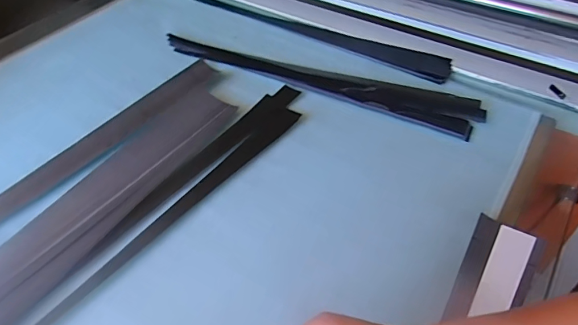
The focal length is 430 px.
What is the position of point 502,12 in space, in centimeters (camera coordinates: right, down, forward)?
(42.8, -30.1, 85.0)

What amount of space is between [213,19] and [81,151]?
581mm

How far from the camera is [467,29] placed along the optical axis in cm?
91.1

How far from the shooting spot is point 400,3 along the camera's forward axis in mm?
966

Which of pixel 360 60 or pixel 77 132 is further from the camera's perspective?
pixel 360 60

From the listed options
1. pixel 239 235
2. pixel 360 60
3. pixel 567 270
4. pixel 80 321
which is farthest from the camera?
pixel 567 270

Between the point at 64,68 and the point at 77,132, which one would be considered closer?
the point at 77,132

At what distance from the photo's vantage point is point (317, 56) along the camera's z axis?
3.537ft

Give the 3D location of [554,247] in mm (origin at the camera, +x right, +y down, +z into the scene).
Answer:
(673, 214, 1118)

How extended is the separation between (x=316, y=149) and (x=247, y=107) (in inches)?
7.24

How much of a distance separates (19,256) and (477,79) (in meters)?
0.943

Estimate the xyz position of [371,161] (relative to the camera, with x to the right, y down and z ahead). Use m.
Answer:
(0.153, -0.002, 0.807)

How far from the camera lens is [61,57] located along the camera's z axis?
107.8cm

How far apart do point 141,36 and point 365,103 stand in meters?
0.610

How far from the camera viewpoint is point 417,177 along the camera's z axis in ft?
2.565

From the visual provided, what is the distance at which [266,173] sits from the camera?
0.784 meters

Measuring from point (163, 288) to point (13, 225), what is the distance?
29.2 cm

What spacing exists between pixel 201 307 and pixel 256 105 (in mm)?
420

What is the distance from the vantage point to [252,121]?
0.870m

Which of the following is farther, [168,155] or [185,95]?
[185,95]

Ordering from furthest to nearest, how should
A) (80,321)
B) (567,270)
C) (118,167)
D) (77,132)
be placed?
1. (567,270)
2. (77,132)
3. (118,167)
4. (80,321)

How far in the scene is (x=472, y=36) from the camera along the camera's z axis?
3.052ft

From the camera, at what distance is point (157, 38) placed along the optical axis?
43.60 inches
